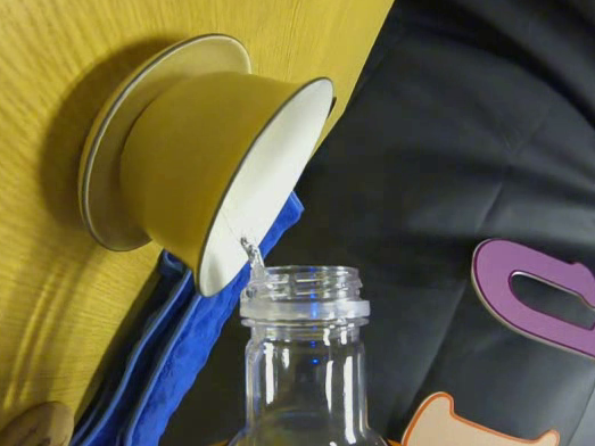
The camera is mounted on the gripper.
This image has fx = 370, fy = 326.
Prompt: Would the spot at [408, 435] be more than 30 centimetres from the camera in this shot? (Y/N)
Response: Y.

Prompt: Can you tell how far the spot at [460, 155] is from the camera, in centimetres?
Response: 51.6 centimetres.

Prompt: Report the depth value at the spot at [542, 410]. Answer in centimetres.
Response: 43.6 centimetres.

